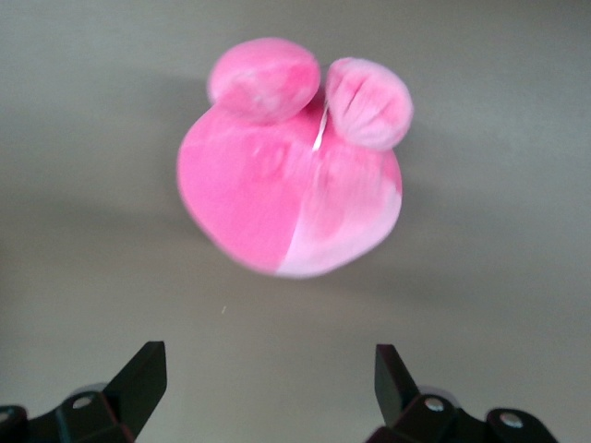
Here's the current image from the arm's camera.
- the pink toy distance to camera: 22.5 cm
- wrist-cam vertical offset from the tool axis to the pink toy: up: 7.9 cm
